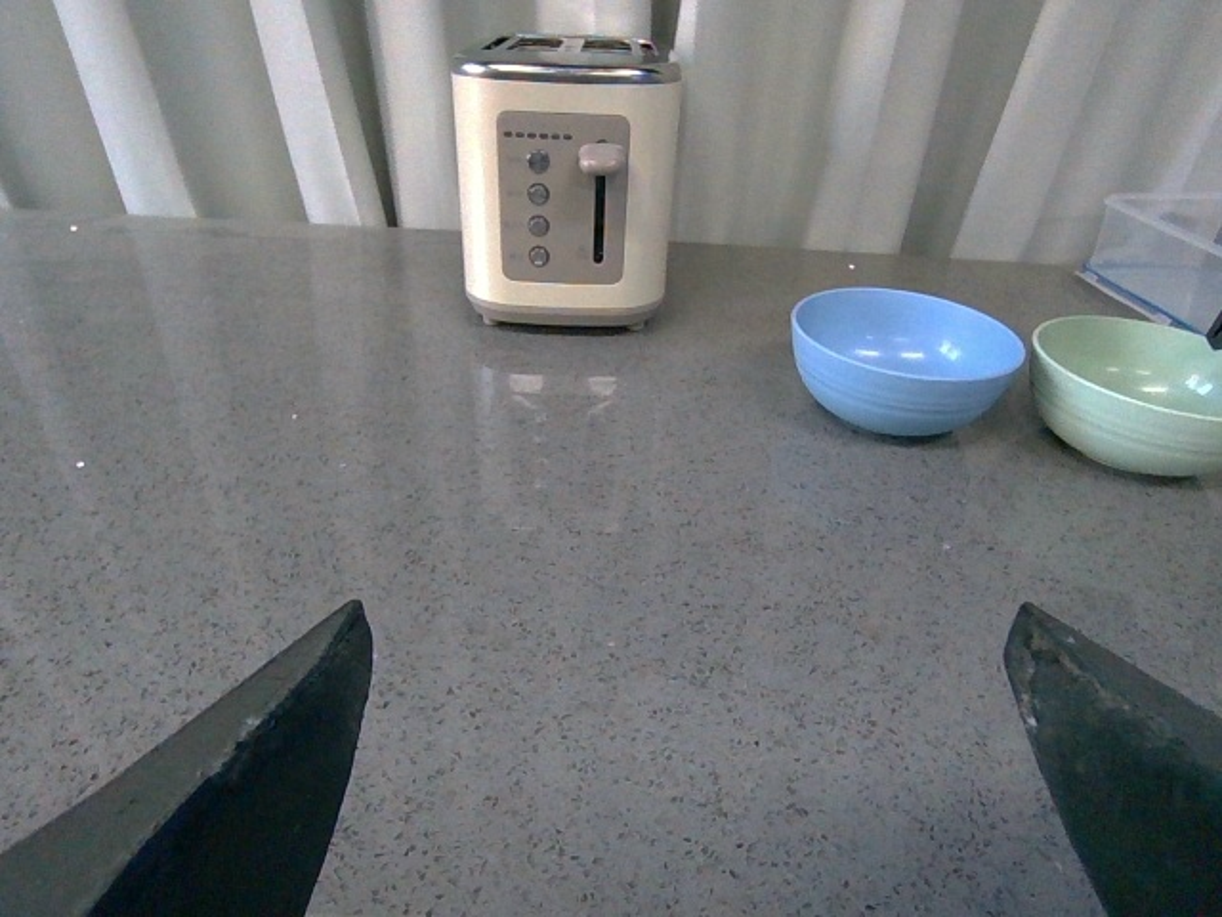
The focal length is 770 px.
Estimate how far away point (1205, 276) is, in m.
0.597
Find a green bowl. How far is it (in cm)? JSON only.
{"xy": [1121, 400], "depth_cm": 38.8}
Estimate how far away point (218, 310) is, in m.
0.589
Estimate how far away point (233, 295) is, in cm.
61.7
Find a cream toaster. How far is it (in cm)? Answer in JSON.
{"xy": [566, 119], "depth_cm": 47.5}
